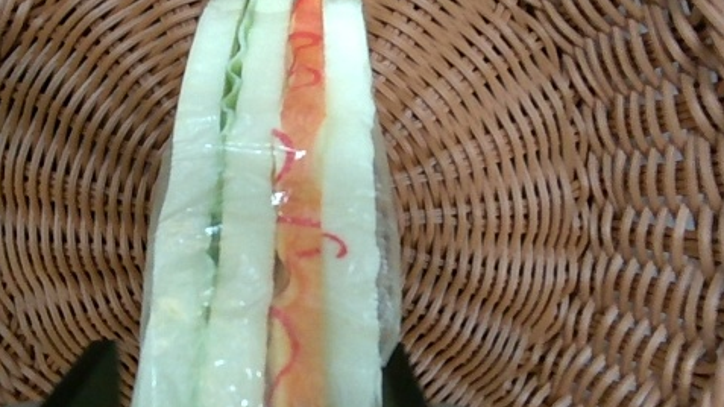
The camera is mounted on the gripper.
Moving left or right — which one takes the gripper toward the basket weave seen at x=3, y=107? Format: JSON
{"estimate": "left"}
vertically in the picture, does the sandwich seen at x=267, y=230 go down or up to reach the basket weave seen at x=3, y=107? Format: JSON
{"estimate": "up"}
What depth direction, closer to the camera or farther from it, takes the sandwich seen at x=267, y=230 to the basket weave seen at x=3, y=107? Format: JSON
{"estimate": "farther"}
right or left: where does the basket weave seen at x=3, y=107 have to go to get to the sandwich seen at x=267, y=230? Format: JSON
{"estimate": "right"}
